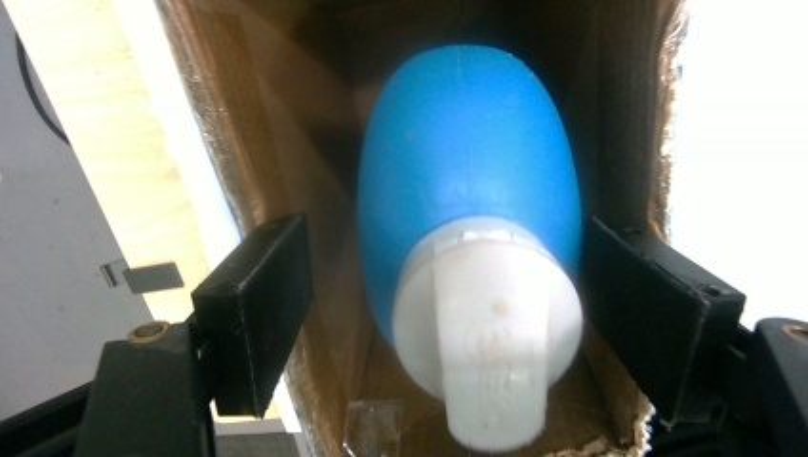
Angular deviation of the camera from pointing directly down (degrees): 23
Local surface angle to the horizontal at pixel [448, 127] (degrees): 44
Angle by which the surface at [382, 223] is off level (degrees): 44
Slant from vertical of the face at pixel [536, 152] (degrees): 39
